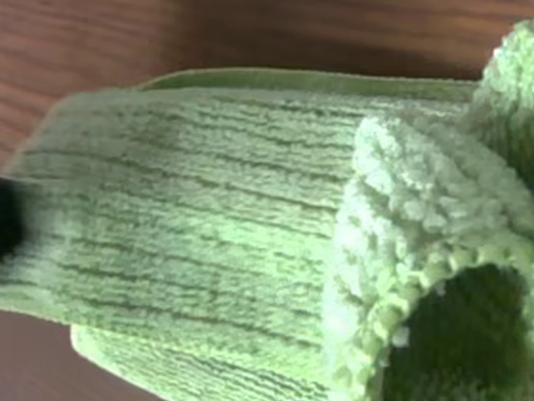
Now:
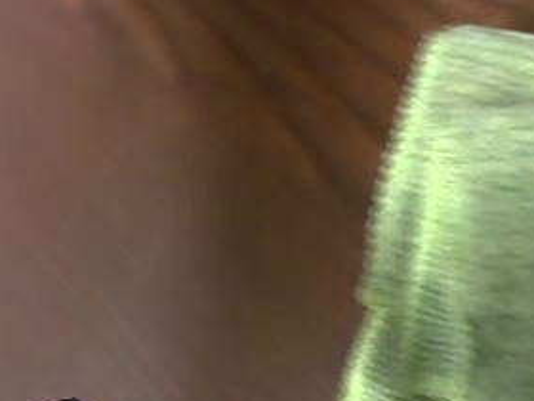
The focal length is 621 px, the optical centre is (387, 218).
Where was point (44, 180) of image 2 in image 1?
out of view
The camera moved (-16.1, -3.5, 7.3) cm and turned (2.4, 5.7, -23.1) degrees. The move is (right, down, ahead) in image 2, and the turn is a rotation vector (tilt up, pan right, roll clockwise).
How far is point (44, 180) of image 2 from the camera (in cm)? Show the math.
Match in image 1: out of view, so can't triangulate
Depth by eye ≈ 22.1 cm
